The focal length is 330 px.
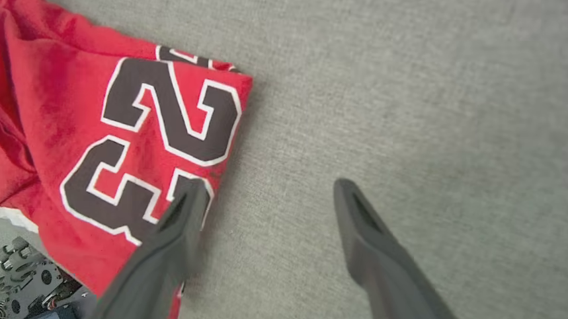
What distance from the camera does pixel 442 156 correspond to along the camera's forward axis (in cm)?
15.0

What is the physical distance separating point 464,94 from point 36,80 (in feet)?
0.738

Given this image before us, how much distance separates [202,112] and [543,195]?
0.156 meters

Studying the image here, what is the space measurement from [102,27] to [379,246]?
20.3cm

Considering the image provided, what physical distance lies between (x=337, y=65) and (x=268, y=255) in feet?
0.351

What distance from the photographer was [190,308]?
7.99 inches

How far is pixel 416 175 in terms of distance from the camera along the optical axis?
154mm

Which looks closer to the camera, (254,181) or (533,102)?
(533,102)

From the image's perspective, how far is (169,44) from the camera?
0.623 ft

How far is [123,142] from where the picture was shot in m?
0.164

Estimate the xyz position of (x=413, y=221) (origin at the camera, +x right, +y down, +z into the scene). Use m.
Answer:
(0.061, 0.029, 0.155)

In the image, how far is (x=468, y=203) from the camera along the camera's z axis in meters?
0.148

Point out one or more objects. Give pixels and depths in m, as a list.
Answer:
- garment (107, 133): 0.169 m

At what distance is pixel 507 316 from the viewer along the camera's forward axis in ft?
0.481

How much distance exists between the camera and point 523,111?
142 millimetres

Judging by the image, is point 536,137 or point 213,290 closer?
point 536,137

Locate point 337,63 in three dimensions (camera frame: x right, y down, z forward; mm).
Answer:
(26, -48, 163)
